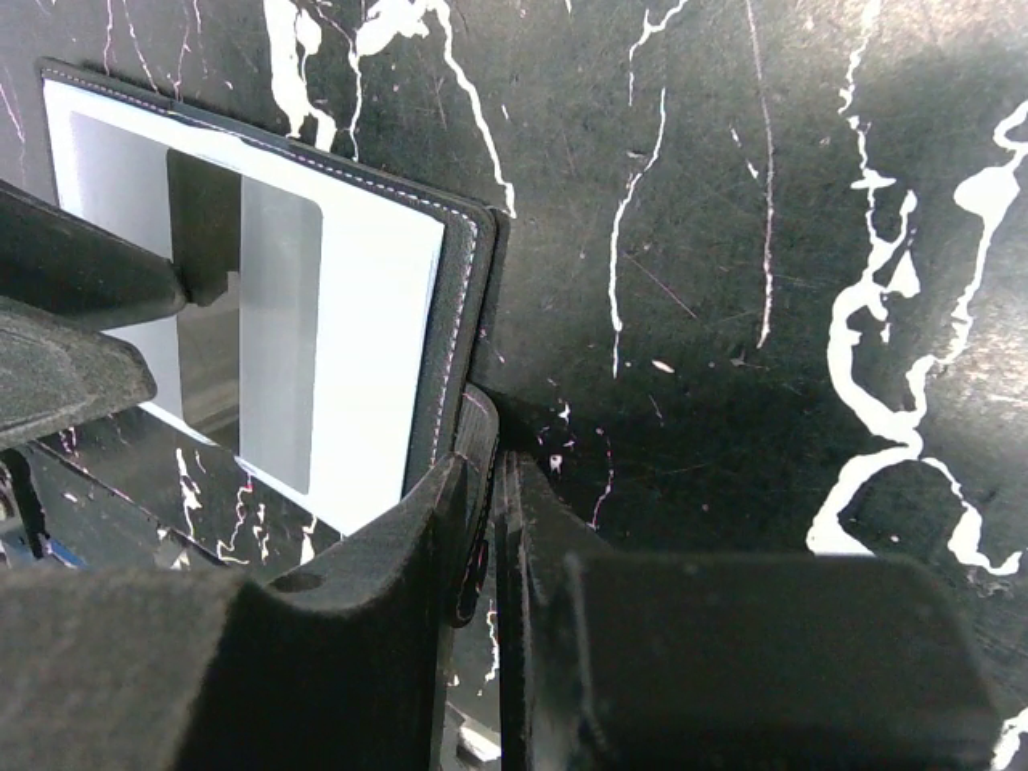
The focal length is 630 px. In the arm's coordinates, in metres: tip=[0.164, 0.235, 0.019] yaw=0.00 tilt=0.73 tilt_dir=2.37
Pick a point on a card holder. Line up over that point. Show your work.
Card holder: at (386, 323)
Spot straight below the gripper: (480, 462)
Offset right in the picture ≈ -0.026 m
Offset up in the picture ≈ 0.030 m
Picture right, in the arm's axes = (cos(yaw), sin(yaw)) = (cos(0.00), sin(0.00)) = (1.000, 0.000)
Picture up, in the arm's axes = (-sin(yaw), cos(yaw)) = (0.000, 1.000)
Move = offset right · picture right + offset up · picture up = -0.026 · (1.000, 0.000) + 0.030 · (0.000, 1.000) = (-0.026, 0.030) m
Target = tip + move = (0.164, 0.235) + (-0.026, 0.030) = (0.138, 0.265) m
Distance to move = √((-0.026)² + 0.030²) = 0.040 m
Lined up before the move (within 0.02 m)? 0.040 ≥ 0.02, so no
